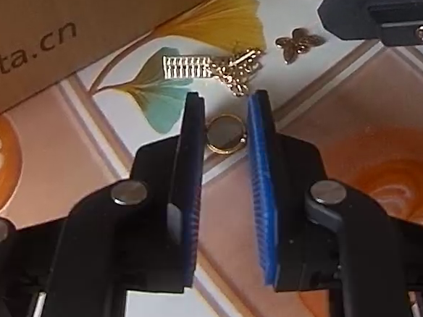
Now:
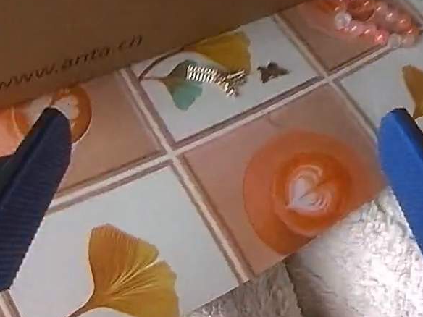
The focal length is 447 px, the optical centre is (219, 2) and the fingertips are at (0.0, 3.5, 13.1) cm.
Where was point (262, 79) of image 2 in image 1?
[286, 57]
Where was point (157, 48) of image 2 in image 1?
[109, 39]
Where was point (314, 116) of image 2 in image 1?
[379, 103]
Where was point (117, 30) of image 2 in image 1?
[29, 17]
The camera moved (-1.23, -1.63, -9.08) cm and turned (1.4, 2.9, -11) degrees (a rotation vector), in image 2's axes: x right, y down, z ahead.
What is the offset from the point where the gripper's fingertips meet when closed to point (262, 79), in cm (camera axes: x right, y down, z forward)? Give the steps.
Same point in image 1: (286, 57)
Lens distortion: small
Without the rotation = (286, 57) rotated by (-1.4, -2.9, 11) degrees = (251, 77)
Shift in x = 251 - 262 = -11 px
Pixels from centre = 251 - 219 = 32 px
Depth = (focal length · move right - pixels from centre · move ahead) / shift = (447 · (-1.23) - 32 · (-9.08)) / (-11) = (-549.81 - (-290.56)) / (-11) = -259.25 / (-11) = 23.6 cm
Right of the camera = (x - centre x) · depth / focal length = (262 - 219) · 23.6 / 447 = 2.3 cm
Down from the camera = (y - centre y) · depth / focal length = (79 - 2) · 23.6 / 447 = 4.1 cm
From the fingertips = (right, down, depth) - fingertips = (2.3, 4.1, 23.6) - (0.0, 3.5, 13.1) = (2.3, 0.6, 10.5) cm
Would closing now pinch that exact spot? no
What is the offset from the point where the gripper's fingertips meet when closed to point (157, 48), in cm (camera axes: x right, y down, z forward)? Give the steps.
Same point in image 1: (109, 39)
Lens distortion: small
Without the rotation = (109, 39) rotated by (-1.4, -2.9, 11) degrees = (78, 26)
Shift in x = 78 - 157 = -79 px
Pixels from centre = 78 - 219 = -141 px
Depth = (focal length · move right - pixels from centre · move ahead) / shift = (447 · (-1.23) - (-141) · (-9.08)) / (-79) = (-549.81 - 1280.28) / (-79) = -1830.09 / (-79) = 23.2 cm
Right of the camera = (x - centre x) · depth / focal length = (157 - 219) · 23.2 / 447 = -3.2 cm
Down from the camera = (y - centre y) · depth / focal length = (48 - 2) · 23.2 / 447 = 2.4 cm
From the fingertips = (right, down, depth) - fingertips = (-3.2, 2.4, 23.2) - (0.0, 3.5, 13.1) = (-3.2, -1.1, 10.1) cm
Would closing now pinch that exact spot? no
